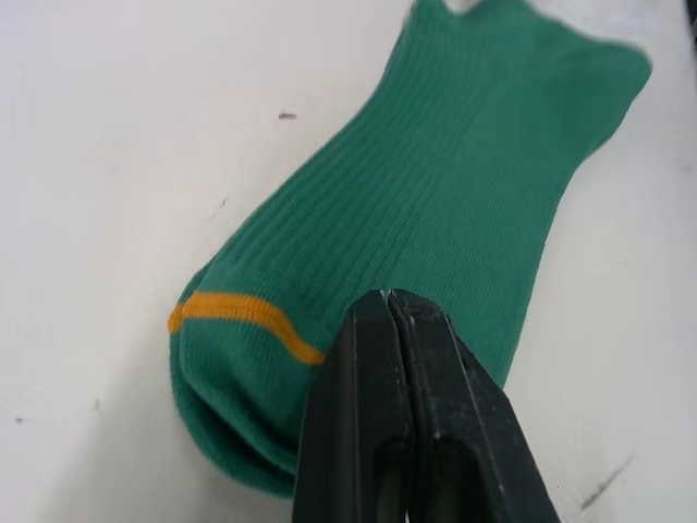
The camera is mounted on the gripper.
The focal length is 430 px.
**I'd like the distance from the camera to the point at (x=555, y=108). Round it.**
16 centimetres.

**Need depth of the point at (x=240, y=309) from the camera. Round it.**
9 centimetres.

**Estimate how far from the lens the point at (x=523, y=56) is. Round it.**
17 centimetres.

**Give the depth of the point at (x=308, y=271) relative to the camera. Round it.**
10 centimetres.

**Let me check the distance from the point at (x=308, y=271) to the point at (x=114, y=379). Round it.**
6 centimetres.

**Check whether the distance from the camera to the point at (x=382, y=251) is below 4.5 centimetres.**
Nope.

